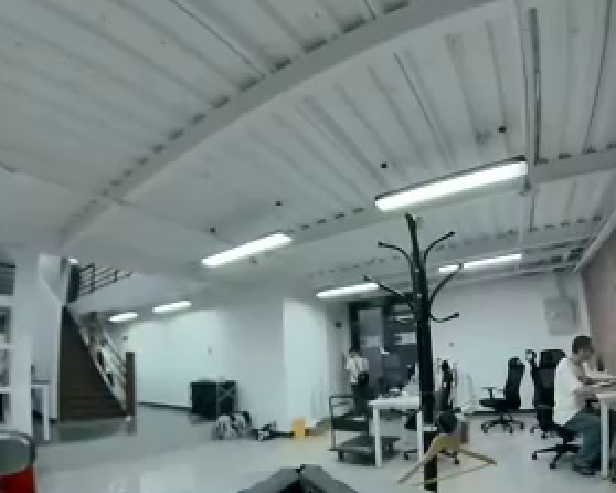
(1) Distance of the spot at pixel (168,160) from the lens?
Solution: Approximately 237 centimetres
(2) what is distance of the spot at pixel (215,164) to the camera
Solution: Approximately 280 centimetres
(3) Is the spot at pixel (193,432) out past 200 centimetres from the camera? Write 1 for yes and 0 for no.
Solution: 1
